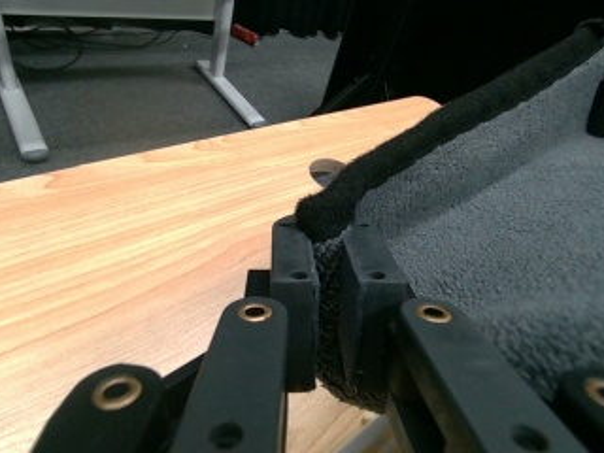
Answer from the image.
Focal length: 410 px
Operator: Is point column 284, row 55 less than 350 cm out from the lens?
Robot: Yes.
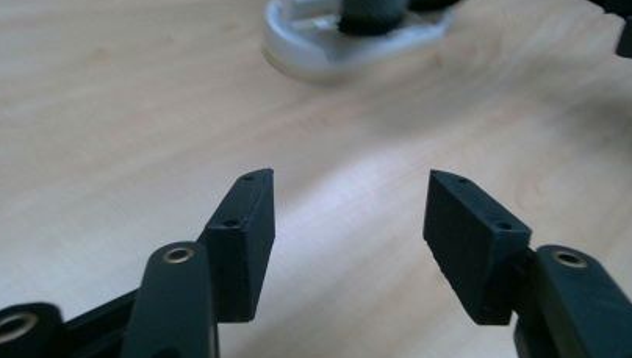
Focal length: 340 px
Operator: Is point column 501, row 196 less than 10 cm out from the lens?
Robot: No.
